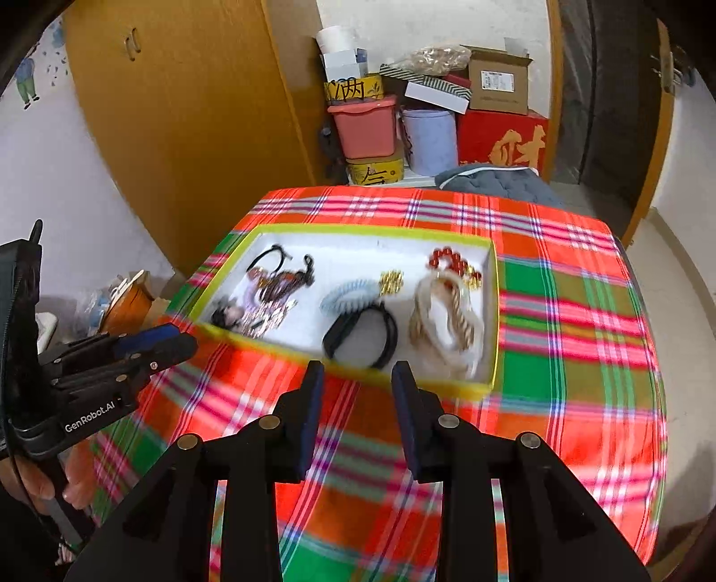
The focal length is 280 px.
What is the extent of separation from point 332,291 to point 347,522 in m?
0.205

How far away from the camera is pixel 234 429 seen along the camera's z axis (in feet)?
0.654

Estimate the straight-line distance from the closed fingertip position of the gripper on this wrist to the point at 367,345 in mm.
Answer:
100

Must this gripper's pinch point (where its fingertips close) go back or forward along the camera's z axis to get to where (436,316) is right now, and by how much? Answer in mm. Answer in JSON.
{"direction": "forward", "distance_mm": 69}

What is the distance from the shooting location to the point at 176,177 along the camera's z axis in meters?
0.708

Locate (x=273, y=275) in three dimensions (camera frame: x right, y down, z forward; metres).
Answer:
(-0.092, -0.028, 0.296)

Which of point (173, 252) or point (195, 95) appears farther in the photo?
point (173, 252)

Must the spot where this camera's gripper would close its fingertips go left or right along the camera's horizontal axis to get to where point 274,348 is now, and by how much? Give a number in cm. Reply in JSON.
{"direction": "left", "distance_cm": 6.6}

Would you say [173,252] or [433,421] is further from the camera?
[173,252]

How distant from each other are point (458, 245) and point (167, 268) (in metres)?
1.285

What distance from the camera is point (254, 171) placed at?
2.301 feet

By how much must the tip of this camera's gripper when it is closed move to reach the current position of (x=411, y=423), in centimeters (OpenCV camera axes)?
(1.7, 0.3, -4.8)

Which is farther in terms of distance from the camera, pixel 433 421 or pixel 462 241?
pixel 462 241

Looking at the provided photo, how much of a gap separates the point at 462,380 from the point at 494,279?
0.097 meters

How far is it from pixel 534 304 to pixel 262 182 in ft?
2.500

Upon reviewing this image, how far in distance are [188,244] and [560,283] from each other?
1.185 meters

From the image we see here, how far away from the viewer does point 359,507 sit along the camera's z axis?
0.489ft

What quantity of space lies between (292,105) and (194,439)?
0.724 metres

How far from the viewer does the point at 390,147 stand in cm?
85.5

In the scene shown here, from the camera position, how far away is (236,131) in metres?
0.593

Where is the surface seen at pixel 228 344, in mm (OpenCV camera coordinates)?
(-130, 45, 256)

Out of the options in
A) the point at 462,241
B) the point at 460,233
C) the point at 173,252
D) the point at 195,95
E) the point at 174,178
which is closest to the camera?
the point at 462,241

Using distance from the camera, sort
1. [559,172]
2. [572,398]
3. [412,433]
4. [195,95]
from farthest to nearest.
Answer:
[559,172] → [195,95] → [572,398] → [412,433]

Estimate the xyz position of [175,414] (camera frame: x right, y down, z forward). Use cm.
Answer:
(-17.8, 11.2, 21.2)

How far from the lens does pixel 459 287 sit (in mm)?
209

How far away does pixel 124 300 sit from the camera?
0.657 m

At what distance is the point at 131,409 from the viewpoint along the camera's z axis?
0.327ft
